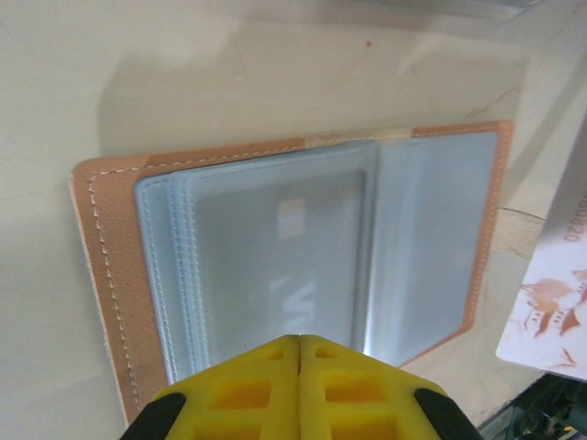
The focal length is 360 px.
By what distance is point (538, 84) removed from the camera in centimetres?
16.3

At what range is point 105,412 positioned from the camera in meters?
0.097

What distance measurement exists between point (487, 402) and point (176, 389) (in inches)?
10.57

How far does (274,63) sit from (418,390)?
0.081 meters

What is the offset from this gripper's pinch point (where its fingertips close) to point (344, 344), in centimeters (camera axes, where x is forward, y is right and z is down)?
(4.3, 1.7, 1.2)

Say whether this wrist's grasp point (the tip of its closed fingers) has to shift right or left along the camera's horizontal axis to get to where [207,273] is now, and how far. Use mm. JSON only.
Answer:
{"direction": "left", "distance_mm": 24}

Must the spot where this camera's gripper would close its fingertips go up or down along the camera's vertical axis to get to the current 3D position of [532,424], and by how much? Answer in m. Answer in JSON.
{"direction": "down", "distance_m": 0.150}

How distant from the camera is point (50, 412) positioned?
0.294 feet

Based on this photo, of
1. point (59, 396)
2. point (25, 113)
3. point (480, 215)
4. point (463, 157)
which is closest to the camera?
point (25, 113)

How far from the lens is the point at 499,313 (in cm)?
21.8

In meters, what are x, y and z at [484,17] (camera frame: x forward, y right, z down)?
(0.130, 0.069, -0.073)

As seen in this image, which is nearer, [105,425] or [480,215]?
[105,425]

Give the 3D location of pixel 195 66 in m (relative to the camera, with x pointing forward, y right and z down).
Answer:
(0.083, -0.023, -0.035)

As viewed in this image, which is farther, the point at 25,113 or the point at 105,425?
the point at 105,425

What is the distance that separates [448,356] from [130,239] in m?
0.183

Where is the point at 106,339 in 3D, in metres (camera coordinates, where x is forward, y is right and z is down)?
(0.088, -0.046, 0.029)

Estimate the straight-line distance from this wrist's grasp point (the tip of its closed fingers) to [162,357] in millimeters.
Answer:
36

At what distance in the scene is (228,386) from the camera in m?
0.071

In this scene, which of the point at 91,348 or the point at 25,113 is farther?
the point at 91,348

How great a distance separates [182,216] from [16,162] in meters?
0.034

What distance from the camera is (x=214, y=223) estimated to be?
0.092 metres

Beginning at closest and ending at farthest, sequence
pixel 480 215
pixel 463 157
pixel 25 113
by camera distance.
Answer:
1. pixel 25 113
2. pixel 463 157
3. pixel 480 215

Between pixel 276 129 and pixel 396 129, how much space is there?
4.6 centimetres

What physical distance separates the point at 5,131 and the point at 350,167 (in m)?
0.085

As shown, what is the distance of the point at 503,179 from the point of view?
171mm

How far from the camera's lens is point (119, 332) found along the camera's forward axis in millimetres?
88

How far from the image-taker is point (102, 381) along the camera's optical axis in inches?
3.71
